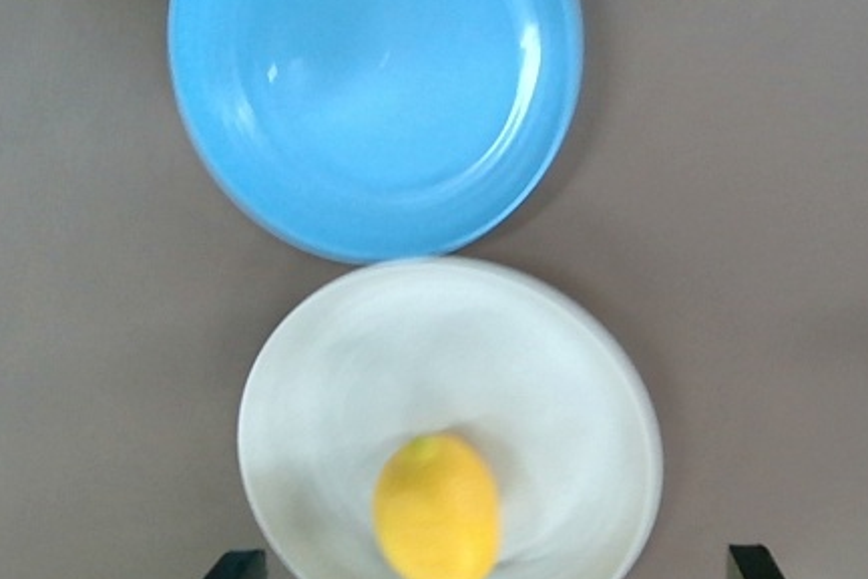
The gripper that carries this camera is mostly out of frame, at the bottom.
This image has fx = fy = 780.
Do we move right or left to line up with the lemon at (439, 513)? left
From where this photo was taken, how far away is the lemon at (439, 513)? 15.5in
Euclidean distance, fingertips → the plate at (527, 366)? 10.0in
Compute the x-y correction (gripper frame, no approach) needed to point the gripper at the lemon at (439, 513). 1.7in to the left / 3.4in down
